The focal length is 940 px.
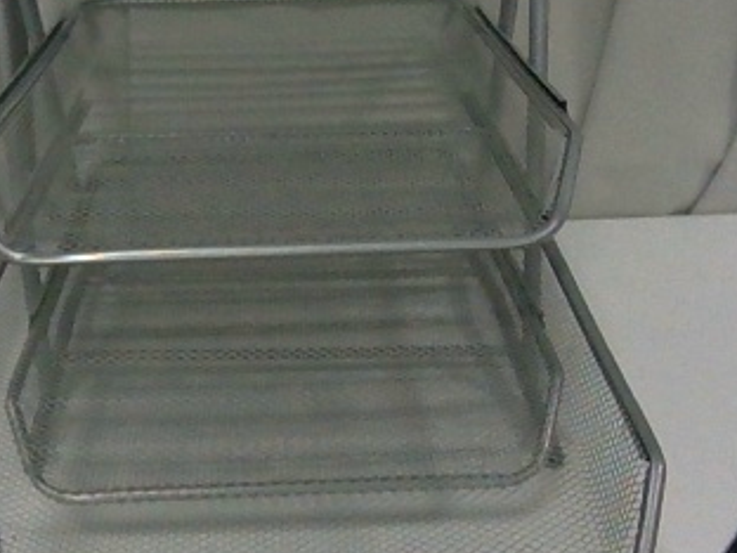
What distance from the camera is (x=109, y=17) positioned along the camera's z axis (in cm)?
63.7

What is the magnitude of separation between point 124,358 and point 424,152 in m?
0.24

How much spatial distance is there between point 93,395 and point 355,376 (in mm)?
161

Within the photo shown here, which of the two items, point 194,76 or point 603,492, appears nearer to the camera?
point 603,492

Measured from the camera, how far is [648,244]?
755mm

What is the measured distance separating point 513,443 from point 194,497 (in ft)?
0.59

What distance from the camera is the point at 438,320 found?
2.099 feet

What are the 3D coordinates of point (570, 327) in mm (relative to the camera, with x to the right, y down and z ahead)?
(84, 22, 409)

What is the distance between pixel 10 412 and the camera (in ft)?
1.28

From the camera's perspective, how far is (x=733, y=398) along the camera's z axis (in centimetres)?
58.7

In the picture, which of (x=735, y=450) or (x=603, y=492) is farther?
(x=735, y=450)

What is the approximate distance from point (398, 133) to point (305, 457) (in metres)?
0.27

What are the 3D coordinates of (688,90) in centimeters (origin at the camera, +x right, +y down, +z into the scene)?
(23.1, -13.5, 72.3)

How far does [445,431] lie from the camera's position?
544 millimetres

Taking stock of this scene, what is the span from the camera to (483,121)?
1.904 ft

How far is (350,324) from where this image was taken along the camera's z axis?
25.01 inches
